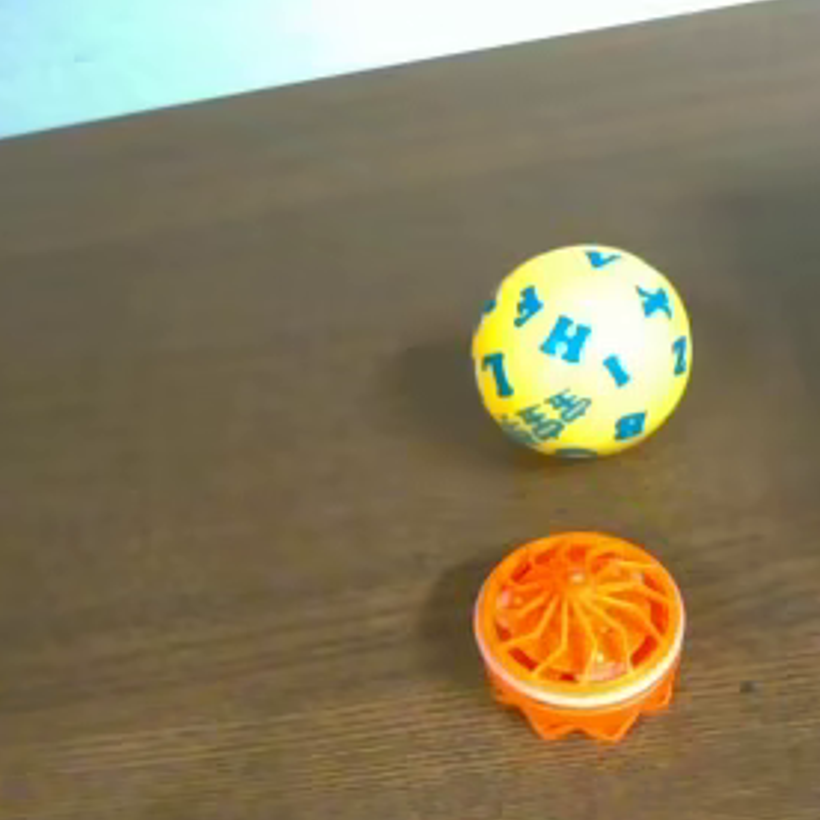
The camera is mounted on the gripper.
**Question:** On the screen, to get to the yellow ball, which vertical direction does the toy need to take?
**Answer:** up

**Question:** Is the measured width of the yellow ball below 0.1 meters?
**Answer:** Yes.

**Question:** Fingers open to 0.022 meters. Is the toy narrow enough for them?
**Answer:** No.

